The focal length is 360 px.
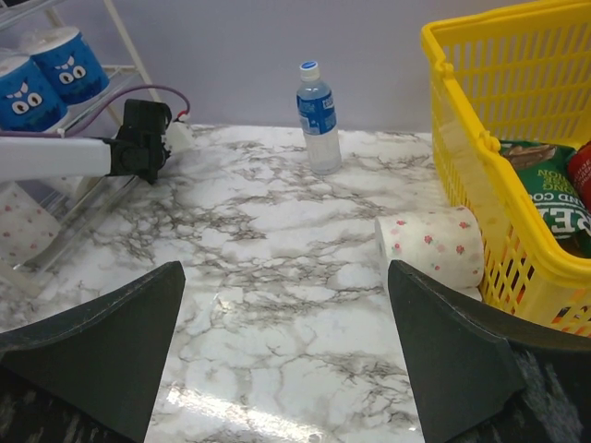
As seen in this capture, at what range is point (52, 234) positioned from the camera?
663mm

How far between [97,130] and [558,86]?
39.87 inches

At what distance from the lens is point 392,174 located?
679 mm

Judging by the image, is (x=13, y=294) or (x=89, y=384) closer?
(x=89, y=384)

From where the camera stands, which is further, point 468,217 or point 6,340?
point 468,217

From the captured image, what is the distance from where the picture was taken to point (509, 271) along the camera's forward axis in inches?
14.37

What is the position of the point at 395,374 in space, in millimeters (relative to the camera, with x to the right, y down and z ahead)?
(119, 184, 441)

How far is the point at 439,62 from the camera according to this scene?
44.4 cm

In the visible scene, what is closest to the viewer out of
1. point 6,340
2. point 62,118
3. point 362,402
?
point 6,340

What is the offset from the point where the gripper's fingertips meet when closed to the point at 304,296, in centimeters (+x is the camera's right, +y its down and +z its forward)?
(1.5, 8.9, 38.8)

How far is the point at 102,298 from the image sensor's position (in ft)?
0.341

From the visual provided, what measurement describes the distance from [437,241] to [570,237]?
172 millimetres

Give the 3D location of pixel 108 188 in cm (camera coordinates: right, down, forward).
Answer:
(-42.6, -7.8, 81.0)

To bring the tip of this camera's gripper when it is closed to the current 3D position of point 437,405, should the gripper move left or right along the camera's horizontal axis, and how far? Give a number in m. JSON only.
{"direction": "right", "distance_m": 0.044}

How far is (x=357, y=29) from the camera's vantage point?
647mm

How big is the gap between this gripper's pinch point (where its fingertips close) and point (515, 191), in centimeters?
23.0

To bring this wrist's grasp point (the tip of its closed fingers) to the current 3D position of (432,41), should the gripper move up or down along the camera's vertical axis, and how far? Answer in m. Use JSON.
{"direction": "up", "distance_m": 0.266}

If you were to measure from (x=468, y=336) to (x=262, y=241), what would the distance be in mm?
554

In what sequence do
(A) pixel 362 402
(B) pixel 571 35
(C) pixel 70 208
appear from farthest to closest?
(C) pixel 70 208 → (B) pixel 571 35 → (A) pixel 362 402

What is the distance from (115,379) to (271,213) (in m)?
0.574

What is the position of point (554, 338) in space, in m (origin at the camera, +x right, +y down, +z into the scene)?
(0.050, 0.022, 0.070)

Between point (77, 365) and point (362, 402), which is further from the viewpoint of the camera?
point (362, 402)

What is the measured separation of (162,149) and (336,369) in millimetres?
492

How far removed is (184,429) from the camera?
441 mm

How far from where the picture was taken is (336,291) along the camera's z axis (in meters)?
0.534

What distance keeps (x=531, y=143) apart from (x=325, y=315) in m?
0.448

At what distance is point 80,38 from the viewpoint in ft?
2.114
